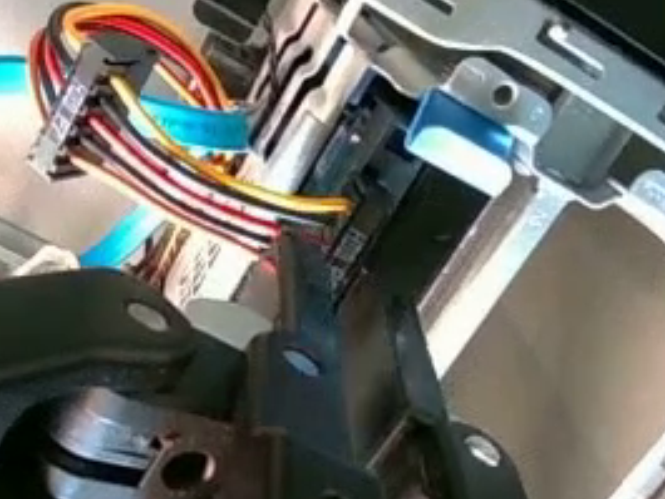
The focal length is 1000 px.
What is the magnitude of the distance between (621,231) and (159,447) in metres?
0.18

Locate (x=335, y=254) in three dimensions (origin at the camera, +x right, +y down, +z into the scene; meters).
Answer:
(0.000, 0.001, 0.160)

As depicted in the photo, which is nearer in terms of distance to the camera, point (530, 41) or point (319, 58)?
point (530, 41)

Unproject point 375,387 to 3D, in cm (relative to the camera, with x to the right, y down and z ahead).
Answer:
(0.6, 1.9, 13.8)

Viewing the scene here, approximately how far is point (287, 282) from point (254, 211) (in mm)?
23

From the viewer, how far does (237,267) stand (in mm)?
178

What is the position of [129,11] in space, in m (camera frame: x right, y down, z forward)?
(-0.038, -0.044, 0.188)

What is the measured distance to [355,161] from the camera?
0.17 meters

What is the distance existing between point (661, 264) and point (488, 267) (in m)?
0.08

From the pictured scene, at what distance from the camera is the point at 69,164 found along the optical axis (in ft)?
0.54

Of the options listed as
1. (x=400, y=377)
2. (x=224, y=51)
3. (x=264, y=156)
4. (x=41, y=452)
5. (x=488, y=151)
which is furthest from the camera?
(x=224, y=51)

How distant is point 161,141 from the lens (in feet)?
0.51

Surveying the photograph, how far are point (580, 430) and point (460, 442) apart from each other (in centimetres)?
12.1

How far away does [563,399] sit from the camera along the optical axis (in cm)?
24.9

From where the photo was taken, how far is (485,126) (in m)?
0.16

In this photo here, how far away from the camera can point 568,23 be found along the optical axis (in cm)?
14.5

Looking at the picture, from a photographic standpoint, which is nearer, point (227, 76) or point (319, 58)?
point (319, 58)

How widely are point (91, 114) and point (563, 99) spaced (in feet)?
0.24

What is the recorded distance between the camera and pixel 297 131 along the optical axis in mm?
173

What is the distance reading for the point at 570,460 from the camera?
23.3 centimetres

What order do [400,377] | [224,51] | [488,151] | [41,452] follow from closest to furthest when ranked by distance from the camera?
[41,452] → [400,377] → [488,151] → [224,51]

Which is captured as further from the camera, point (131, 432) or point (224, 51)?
point (224, 51)

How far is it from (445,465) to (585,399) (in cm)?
13.3
